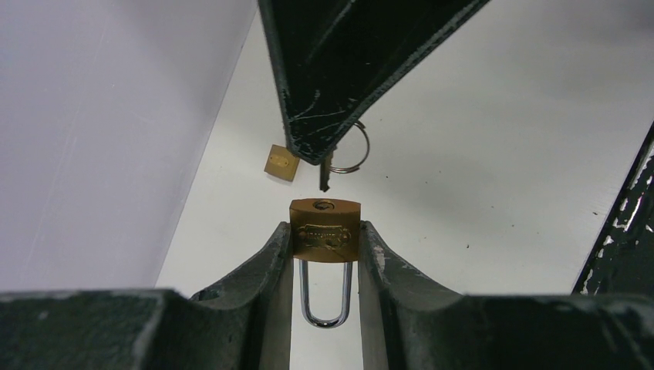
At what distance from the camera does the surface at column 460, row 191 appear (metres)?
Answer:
0.378 metres
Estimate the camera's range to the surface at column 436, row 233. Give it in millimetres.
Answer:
386 millimetres
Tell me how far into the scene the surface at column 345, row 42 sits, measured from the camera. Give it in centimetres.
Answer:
9.2 centimetres
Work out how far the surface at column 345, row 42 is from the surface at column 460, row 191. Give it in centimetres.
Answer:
32.3 centimetres
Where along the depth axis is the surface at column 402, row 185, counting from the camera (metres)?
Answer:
0.424 metres
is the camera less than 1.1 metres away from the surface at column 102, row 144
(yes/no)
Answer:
Yes
